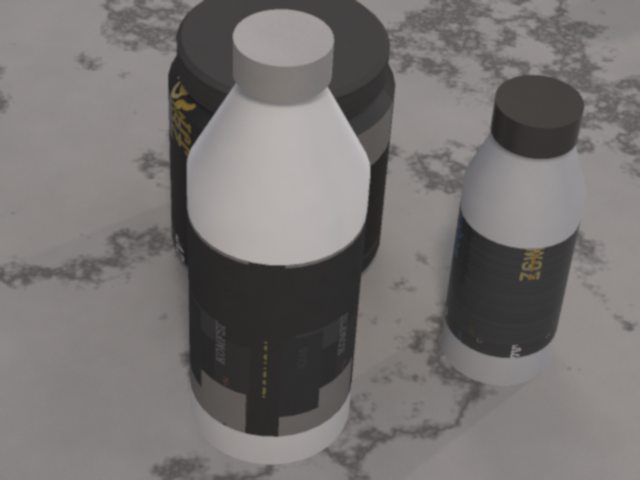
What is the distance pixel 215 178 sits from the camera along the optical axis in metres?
0.462

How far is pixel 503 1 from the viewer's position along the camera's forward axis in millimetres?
765

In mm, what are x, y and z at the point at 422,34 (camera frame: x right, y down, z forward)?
(50, -101, 739)

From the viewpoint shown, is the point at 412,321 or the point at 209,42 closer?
the point at 209,42

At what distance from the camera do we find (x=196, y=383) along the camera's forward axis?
0.528m

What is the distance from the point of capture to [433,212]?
0.639 metres

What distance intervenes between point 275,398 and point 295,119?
10.8cm

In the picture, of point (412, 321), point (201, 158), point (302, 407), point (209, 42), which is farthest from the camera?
point (412, 321)

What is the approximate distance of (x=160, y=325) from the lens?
1.908 feet

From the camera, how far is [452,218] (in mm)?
637

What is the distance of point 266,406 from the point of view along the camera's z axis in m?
0.512

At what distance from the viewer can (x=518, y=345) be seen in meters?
0.552

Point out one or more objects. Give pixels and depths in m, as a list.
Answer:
- bottle (275, 248): 0.464 m

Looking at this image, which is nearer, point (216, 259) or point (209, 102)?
point (216, 259)

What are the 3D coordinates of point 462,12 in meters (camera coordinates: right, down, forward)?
(0.072, -0.114, 0.756)

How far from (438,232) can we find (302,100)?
0.196 m

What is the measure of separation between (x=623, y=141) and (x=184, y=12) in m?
0.224

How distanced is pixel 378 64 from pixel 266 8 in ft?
0.174
